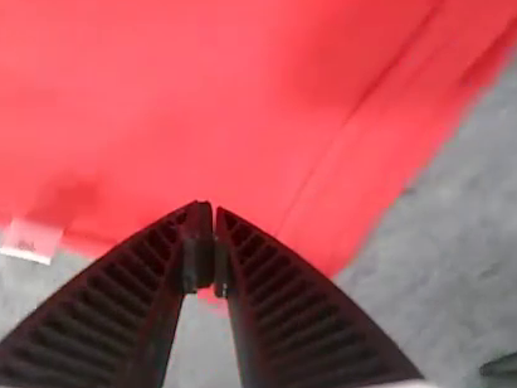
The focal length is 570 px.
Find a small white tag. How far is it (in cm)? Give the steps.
Pixel: (28, 241)
Edge pixels: (3, 234), (57, 247)
Size in pixels = √((57 - 3)² + (247 - 234)²) = 56 px
Real size ≈ 1.8 cm
Depth = focal length · real size / size in pixels = 570 · 1.8 / 56 = 18.3 cm
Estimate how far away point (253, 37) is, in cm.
14.8
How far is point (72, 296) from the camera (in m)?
0.096
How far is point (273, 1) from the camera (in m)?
0.143
